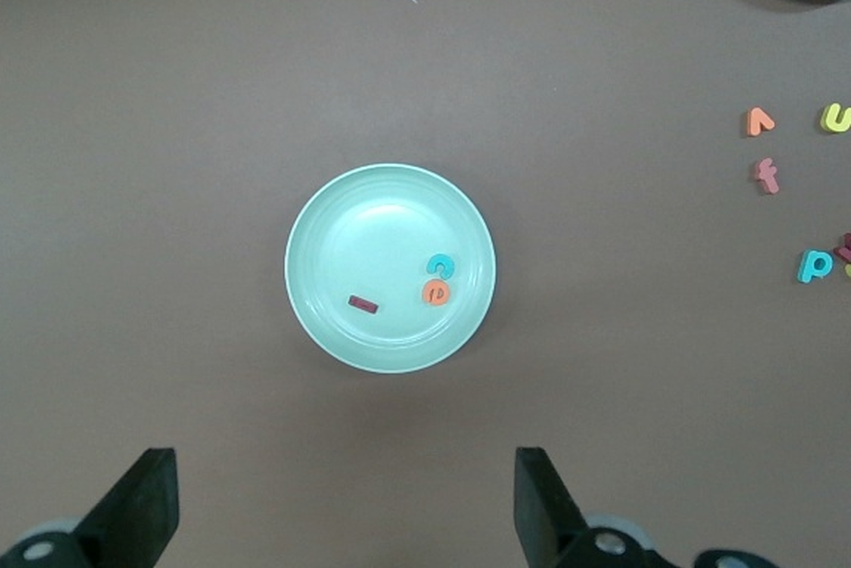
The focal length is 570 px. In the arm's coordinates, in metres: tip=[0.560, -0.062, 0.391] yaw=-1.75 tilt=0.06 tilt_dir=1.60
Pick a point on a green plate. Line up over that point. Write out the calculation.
Green plate: at (365, 241)
Spot straight below the gripper: (396, 267)
Error right in the picture ~ -0.029 m
Error up in the picture ~ 0.026 m
Picture right, in the arm's axes = (cos(yaw), sin(yaw)) = (cos(-1.75), sin(-1.75)) = (-0.178, -0.984)
Picture up, in the arm's axes = (-sin(yaw), cos(yaw)) = (0.984, -0.178)
Move = error right * picture right + error up * picture up = -0.029 * (-0.178, -0.984) + 0.026 * (0.984, -0.178) = (0.031, 0.024) m
New position = tip + move = (0.560, -0.062) + (0.031, 0.024) = (0.591, -0.038) m
Length of the move = sqrt(0.031**2 + 0.024**2) = 0.039 m
Already lined up (within 0.02 m)? 0.039 >= 0.02, so no
